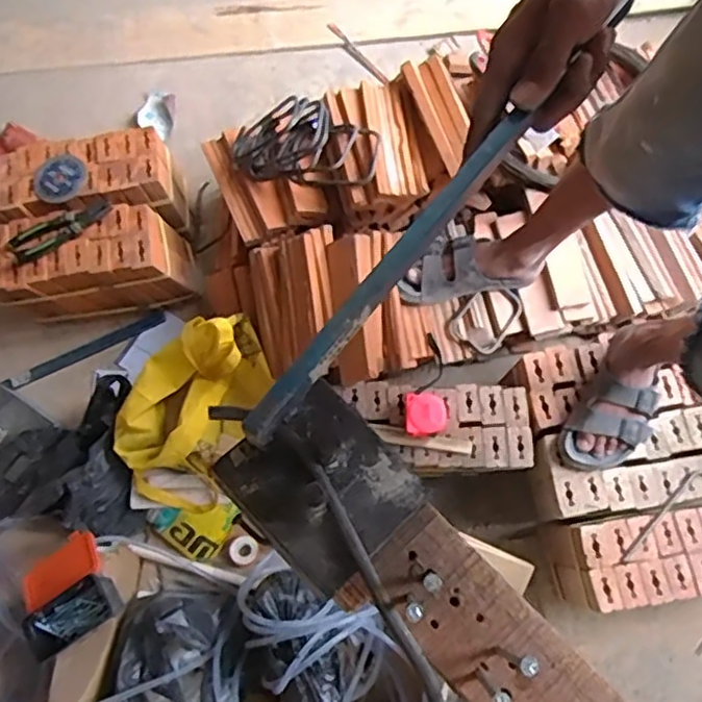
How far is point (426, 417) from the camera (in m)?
1.058
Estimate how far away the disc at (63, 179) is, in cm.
123.1
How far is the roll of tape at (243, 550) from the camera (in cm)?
124.4
